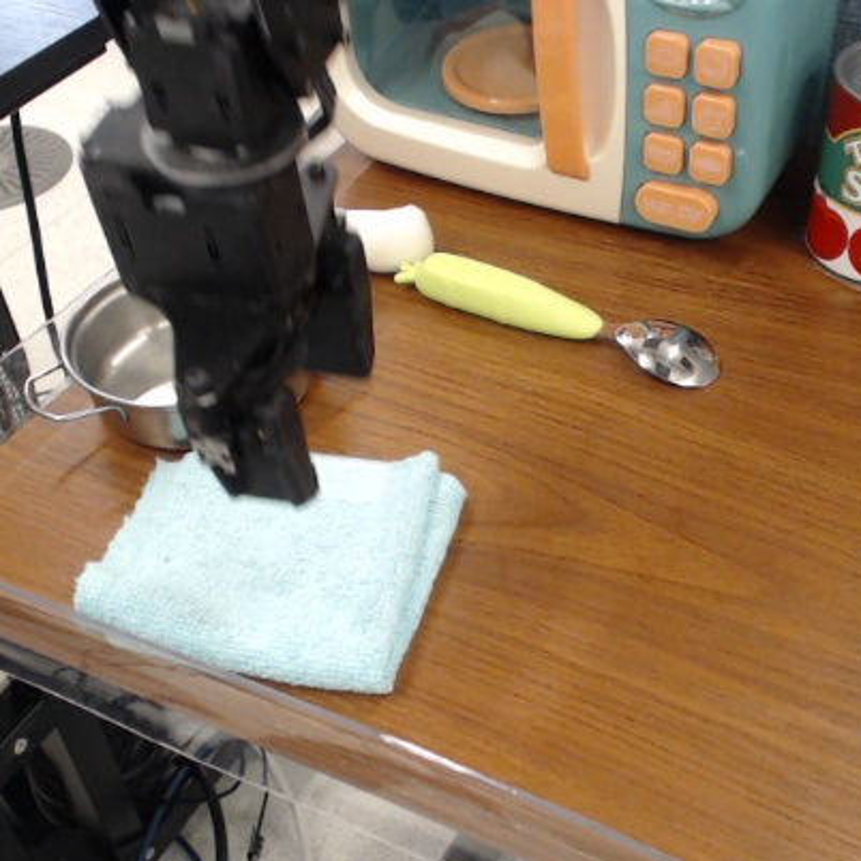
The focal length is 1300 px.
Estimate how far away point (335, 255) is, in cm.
39.4
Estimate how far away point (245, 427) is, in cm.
34.9
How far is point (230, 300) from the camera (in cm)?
35.3
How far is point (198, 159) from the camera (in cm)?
31.8
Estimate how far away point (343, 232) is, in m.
0.396
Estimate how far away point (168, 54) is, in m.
0.302
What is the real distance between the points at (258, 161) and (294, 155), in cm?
1.1
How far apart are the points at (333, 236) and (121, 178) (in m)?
0.077
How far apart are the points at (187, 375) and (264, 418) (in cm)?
2.3
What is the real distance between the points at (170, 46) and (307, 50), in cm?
3.2
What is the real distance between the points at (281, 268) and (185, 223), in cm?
2.7
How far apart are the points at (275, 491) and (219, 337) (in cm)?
5.6
